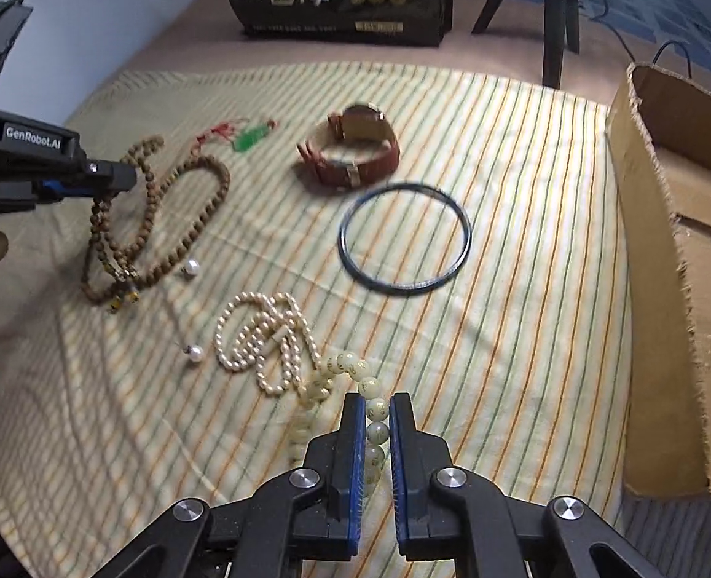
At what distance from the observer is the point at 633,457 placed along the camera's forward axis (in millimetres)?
119

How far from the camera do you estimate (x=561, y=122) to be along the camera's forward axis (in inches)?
8.99

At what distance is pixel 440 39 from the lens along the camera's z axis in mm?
301

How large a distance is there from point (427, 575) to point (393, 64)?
1.119ft

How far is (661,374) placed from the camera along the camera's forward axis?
0.110 metres

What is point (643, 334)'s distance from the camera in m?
0.136

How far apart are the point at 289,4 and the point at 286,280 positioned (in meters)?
0.309

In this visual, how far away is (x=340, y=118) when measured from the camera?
0.229 m

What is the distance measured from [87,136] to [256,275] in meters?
0.316

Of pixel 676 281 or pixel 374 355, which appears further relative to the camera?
pixel 374 355

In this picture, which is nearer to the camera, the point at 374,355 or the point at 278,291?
the point at 374,355

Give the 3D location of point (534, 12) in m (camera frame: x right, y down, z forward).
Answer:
(0.218, -0.354, 0.343)

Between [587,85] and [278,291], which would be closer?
[278,291]

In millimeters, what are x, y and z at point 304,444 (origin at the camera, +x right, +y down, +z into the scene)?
(-23, 68, 156)

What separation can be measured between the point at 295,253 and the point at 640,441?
193mm

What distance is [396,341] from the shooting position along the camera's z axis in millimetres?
172

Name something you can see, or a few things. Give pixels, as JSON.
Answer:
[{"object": "pearl necklace", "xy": [268, 339]}, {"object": "cream bead bracelet", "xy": [351, 369]}, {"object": "dark bangle", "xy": [407, 243]}, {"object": "red-brown watch", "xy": [351, 154]}]

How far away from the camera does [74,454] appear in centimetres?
16.8
